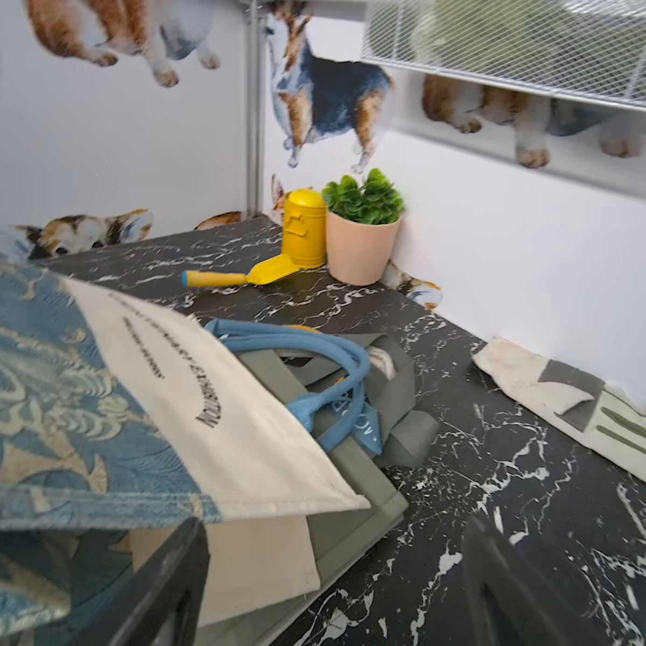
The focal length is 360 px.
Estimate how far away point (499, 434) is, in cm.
43.0
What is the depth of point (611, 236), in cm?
46.6
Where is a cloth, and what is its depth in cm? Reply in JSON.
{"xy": [588, 409], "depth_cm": 46.6}
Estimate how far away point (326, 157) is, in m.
0.748
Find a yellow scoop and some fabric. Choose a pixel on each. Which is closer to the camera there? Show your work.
Yellow scoop: at (272, 270), depth ≈ 65.0 cm
Fabric: at (10, 445), depth ≈ 13.7 cm
Comparison: 13.7 < 65.0
Answer: fabric
